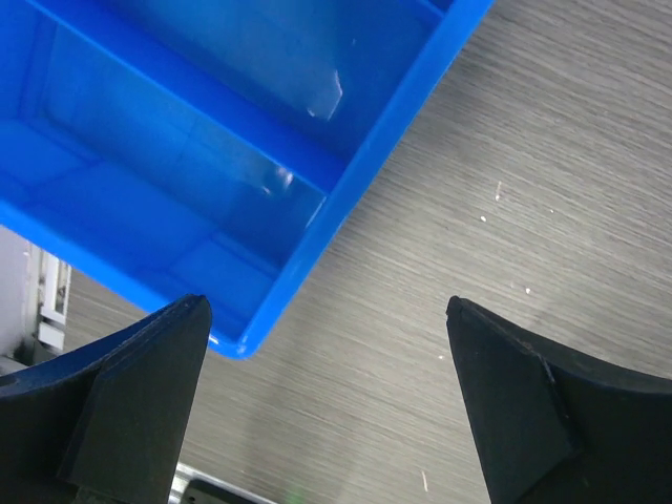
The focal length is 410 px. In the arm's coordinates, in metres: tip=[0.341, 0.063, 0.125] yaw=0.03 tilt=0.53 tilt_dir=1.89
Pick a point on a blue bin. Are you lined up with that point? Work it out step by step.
Blue bin: pixel (158, 210)
Going straight down, the gripper lands at: (359, 218)
Error right in the image ≈ -0.118 m
Error up in the image ≈ 0.006 m
Image right, in the arm's axes = (cos(yaw), sin(yaw)) = (cos(0.03), sin(0.03)) = (1.000, 0.030)
Image up, in the arm's axes = (-sin(yaw), cos(yaw)) = (-0.030, 1.000)
Move = error right * image right + error up * image up = -0.118 * (1.000, 0.030) + 0.006 * (-0.030, 1.000) = (-0.118, 0.002) m
New position = tip + move = (0.341, 0.063) + (-0.118, 0.002) = (0.223, 0.065) m
Distance to move = sqrt((-0.118)^2 + 0.002^2) = 0.118 m
Lined up (within 0.02 m)? 0.118 >= 0.02, so no
